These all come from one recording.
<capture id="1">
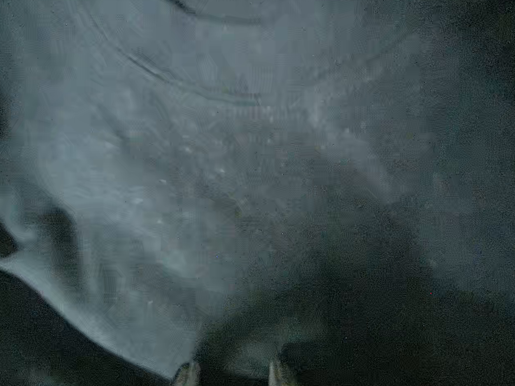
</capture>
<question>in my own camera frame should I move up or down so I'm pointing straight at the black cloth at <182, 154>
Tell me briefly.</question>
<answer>In the picture, up.</answer>
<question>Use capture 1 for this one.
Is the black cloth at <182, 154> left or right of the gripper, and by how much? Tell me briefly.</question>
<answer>Estimate: 0.7 inches left.</answer>
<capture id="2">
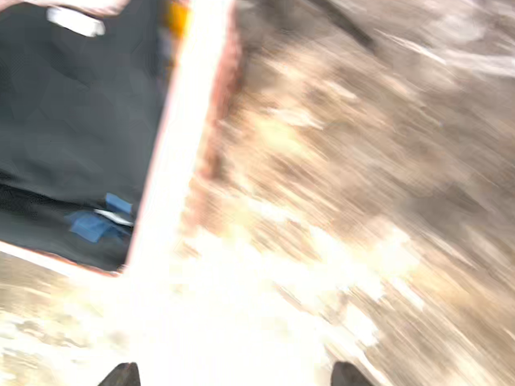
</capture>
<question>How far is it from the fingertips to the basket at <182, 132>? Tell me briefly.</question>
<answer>About 5.8 inches.</answer>
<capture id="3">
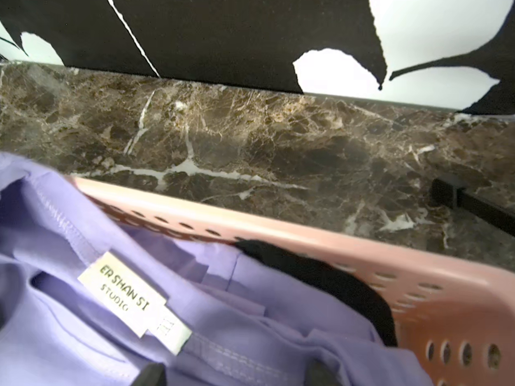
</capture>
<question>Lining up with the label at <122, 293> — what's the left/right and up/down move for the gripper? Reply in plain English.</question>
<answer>1.9 inches left and 0.2 inches up to line up with the label at <122, 293>.</answer>
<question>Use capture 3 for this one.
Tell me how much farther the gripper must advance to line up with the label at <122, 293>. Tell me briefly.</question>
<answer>Estimated 1.2 inches.</answer>
